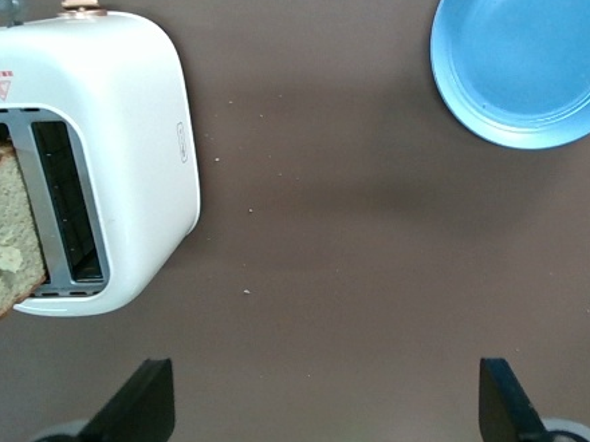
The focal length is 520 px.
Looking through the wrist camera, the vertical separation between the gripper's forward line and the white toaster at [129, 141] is 66 mm up.
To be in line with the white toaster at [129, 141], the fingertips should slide 160 mm left.
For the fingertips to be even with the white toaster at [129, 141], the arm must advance 222 mm.
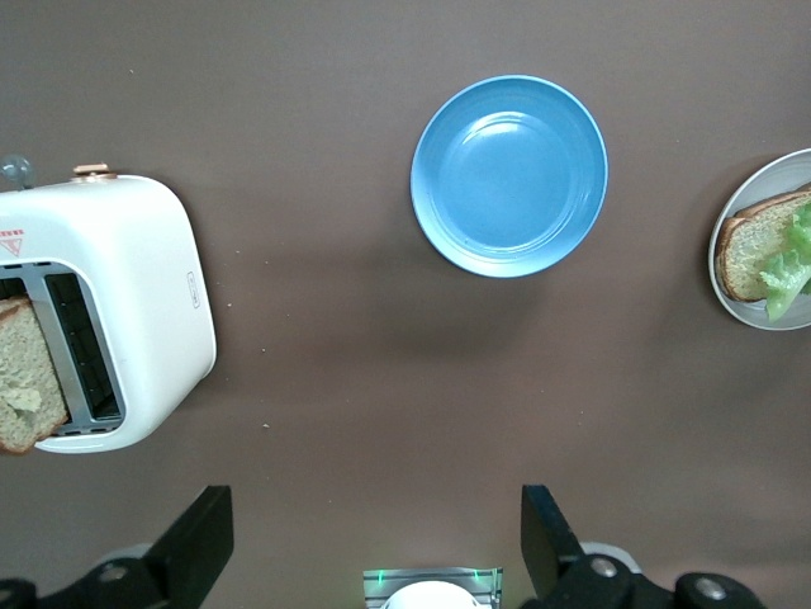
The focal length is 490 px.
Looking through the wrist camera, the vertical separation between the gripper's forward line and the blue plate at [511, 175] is 171 mm up.
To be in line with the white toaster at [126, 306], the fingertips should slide 217 mm left.
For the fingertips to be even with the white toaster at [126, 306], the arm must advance 230 mm.
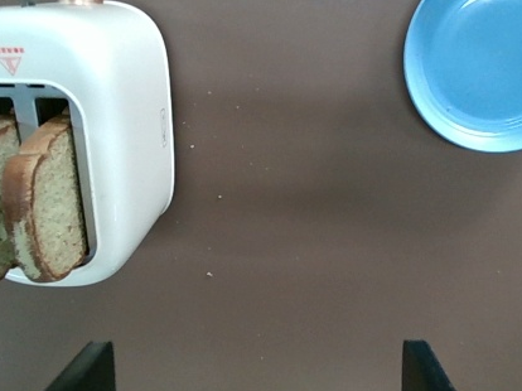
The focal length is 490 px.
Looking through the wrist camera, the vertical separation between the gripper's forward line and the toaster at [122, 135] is 66 mm up.
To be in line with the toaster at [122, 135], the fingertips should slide 121 mm left.
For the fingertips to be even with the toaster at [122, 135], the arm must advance 220 mm.
